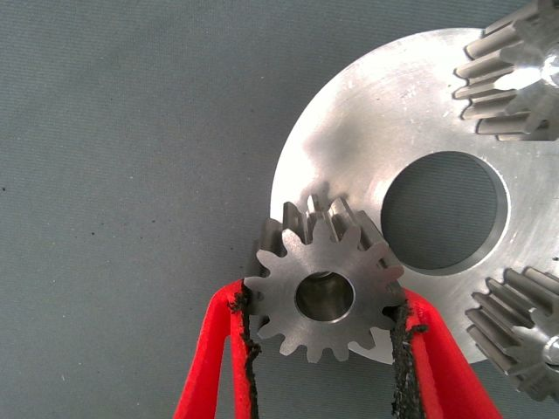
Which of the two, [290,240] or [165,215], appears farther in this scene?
[165,215]

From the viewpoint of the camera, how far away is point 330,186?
0.454ft

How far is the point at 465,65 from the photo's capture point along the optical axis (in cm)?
12.1

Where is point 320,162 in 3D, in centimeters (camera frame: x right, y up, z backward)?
(1.4, 2.0, -13.7)

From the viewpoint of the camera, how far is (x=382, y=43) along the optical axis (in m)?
0.131

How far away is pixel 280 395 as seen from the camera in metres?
0.161

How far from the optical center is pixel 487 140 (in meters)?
0.133

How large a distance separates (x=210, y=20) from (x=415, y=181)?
10.4 centimetres

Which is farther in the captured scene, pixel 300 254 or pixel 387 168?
pixel 387 168

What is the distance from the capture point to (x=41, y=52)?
134mm

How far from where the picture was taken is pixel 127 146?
0.141 metres

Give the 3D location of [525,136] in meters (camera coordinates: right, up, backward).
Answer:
(0.084, 0.027, -0.118)

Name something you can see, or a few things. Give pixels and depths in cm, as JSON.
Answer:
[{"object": "brushed metal disc", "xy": [350, 114], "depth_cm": 13.3}]

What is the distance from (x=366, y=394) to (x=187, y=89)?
159 mm

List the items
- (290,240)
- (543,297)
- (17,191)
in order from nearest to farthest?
(290,240)
(543,297)
(17,191)

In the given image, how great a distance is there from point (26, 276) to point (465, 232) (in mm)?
196

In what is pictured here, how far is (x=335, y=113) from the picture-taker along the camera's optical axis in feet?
0.438

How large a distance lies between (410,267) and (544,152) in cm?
7.0
